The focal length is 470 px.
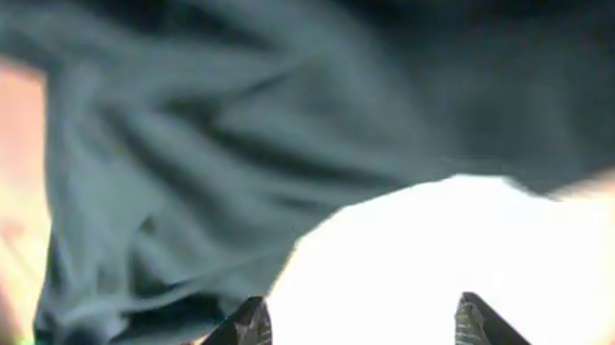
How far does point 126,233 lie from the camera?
280 mm

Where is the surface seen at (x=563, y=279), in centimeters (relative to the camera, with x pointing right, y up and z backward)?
(9.1, -3.8, -15.7)

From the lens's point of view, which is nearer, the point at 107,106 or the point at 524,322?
the point at 524,322

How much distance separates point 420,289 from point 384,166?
0.056 m

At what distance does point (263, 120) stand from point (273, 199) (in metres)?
0.037

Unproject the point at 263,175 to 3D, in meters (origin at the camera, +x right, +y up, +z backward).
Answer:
(-0.018, -0.001, -0.205)

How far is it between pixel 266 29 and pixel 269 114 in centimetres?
3.4

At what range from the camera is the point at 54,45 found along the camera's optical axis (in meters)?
0.250

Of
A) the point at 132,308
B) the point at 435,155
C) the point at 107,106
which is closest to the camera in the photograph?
the point at 435,155

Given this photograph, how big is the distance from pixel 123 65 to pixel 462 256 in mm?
176

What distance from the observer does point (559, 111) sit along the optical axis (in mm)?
138

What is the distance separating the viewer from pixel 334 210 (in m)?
0.199

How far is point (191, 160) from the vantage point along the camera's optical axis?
0.229 metres

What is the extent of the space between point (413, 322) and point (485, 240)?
0.179 ft

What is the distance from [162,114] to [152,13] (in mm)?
46

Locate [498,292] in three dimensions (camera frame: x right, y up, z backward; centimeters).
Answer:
(7.3, -4.6, -17.3)

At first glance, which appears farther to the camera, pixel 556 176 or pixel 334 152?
pixel 334 152

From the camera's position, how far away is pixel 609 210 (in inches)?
5.56

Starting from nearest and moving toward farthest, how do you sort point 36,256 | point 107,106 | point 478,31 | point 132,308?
1. point 478,31
2. point 107,106
3. point 132,308
4. point 36,256

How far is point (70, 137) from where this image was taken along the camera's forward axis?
0.893 ft

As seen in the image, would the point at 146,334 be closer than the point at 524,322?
No

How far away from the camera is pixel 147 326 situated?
0.970 ft

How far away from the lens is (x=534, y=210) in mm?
155
